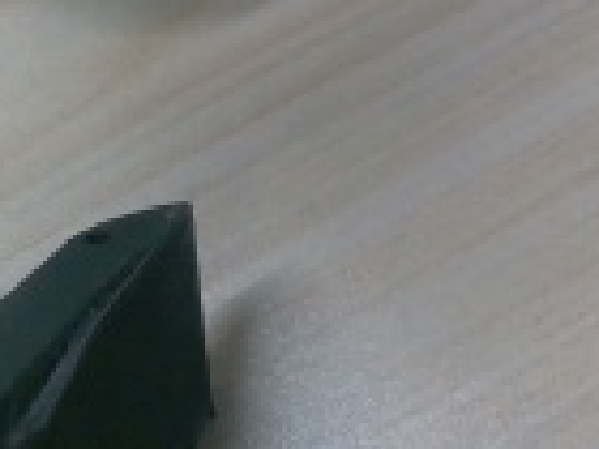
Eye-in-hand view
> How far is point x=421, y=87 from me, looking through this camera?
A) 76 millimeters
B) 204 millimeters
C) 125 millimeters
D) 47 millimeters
C
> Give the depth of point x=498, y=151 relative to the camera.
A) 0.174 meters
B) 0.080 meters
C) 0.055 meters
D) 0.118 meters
D
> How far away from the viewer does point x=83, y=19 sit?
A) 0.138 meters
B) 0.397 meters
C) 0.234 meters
A
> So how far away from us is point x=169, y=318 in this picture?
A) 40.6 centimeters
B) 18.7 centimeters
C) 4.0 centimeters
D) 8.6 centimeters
D
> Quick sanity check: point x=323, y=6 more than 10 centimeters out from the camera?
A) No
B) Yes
B
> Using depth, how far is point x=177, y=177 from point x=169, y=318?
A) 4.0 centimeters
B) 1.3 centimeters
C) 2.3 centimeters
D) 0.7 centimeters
A
